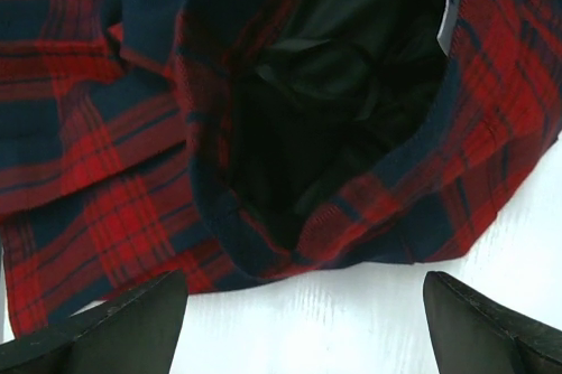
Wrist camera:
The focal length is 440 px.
Is the cloth at (101,63) less than 14 in from where the fingers end? Write 1 for yes and 0 for no.
1
